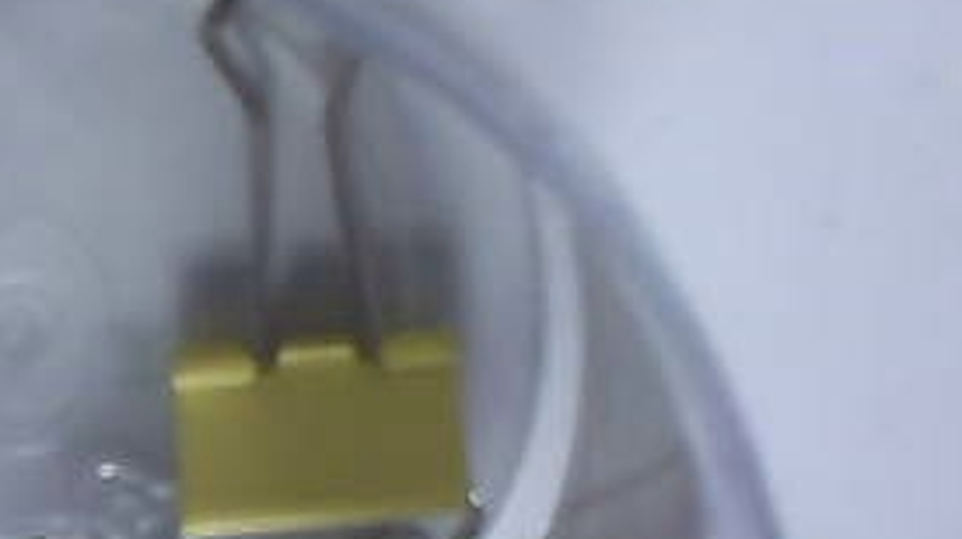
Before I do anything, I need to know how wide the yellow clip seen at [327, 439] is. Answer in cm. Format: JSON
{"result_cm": 1.6}

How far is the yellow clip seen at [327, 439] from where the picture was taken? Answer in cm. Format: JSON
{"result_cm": 13.7}

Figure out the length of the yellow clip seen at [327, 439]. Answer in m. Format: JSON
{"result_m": 0.024}

